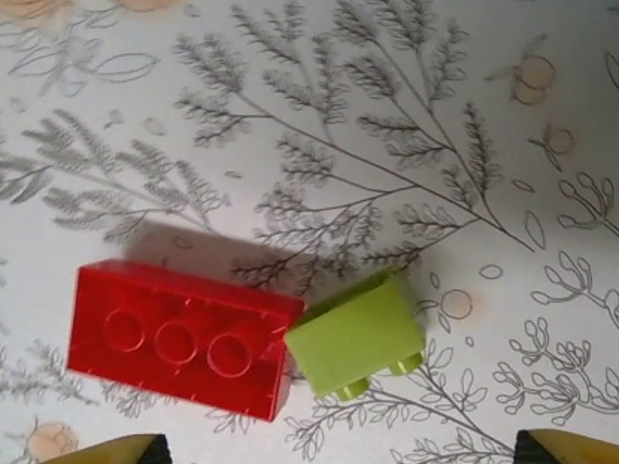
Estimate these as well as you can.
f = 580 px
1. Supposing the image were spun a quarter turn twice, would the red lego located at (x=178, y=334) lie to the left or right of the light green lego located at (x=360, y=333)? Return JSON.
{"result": "right"}
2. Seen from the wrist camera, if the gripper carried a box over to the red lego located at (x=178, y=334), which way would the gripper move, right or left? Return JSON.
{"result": "left"}
